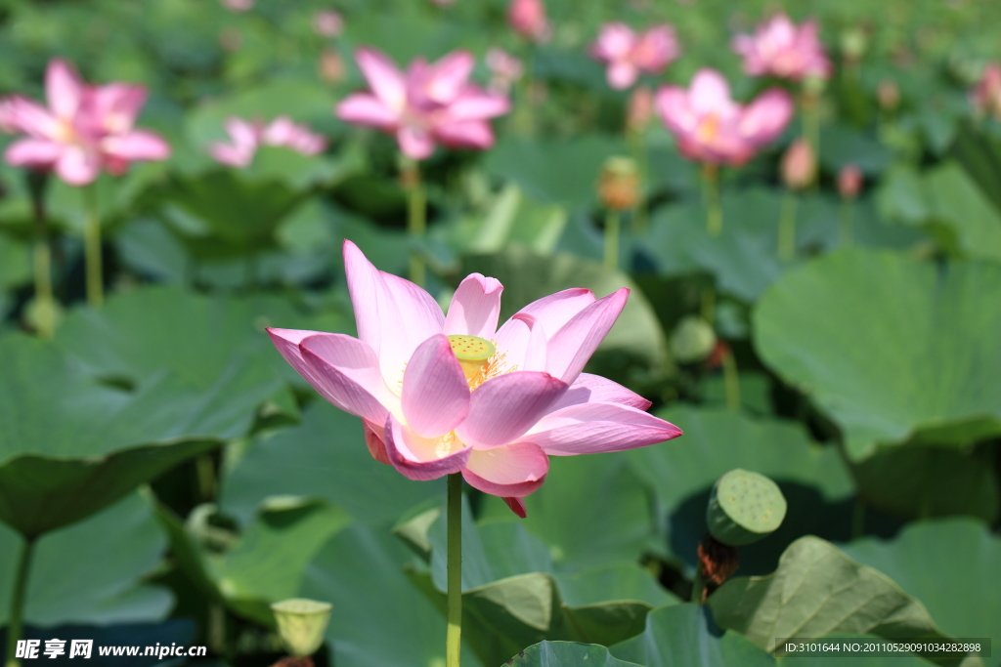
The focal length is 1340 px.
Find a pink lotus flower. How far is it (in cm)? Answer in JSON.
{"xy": [472, 379], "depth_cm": 80.2}
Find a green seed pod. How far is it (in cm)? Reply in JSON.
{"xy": [744, 508], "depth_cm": 83.2}
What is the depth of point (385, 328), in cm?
82.0
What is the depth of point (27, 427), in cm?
113.0
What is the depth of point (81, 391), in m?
1.19
